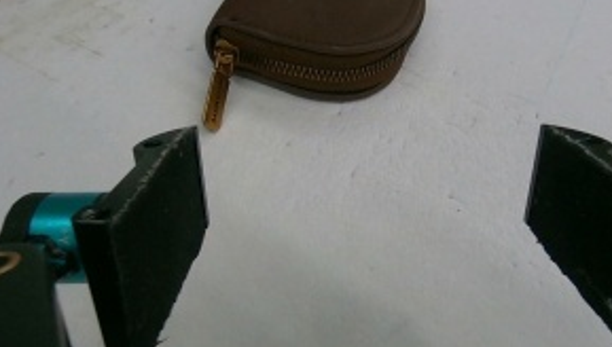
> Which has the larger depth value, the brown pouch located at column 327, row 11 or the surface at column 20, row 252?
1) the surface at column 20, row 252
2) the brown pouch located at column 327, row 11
2
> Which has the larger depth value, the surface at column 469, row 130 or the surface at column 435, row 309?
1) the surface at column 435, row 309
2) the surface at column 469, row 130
2
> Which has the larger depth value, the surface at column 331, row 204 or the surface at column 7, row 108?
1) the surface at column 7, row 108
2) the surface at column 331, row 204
1
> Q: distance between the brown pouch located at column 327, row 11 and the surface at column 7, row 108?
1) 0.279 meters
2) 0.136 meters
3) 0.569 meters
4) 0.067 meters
2
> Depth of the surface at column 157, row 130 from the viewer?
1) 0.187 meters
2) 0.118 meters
1
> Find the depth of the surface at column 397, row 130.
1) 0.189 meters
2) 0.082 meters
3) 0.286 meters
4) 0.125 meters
1
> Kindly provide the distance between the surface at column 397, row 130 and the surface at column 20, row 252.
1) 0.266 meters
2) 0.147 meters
2
